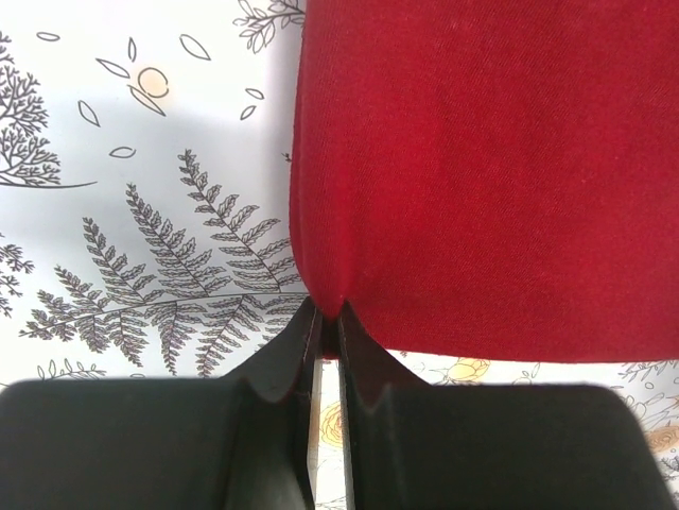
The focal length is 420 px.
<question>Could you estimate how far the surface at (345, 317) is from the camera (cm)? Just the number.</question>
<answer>12.3</answer>
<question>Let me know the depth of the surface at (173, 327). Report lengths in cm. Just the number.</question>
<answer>14.9</answer>
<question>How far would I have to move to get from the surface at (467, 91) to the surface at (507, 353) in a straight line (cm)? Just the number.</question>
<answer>10.1</answer>
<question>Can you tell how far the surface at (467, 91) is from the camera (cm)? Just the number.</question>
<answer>11.0</answer>
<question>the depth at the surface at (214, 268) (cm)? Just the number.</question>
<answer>13.8</answer>
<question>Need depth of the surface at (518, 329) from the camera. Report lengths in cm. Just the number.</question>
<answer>15.4</answer>
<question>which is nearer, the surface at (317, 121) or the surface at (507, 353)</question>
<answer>surface at (317, 121)</answer>
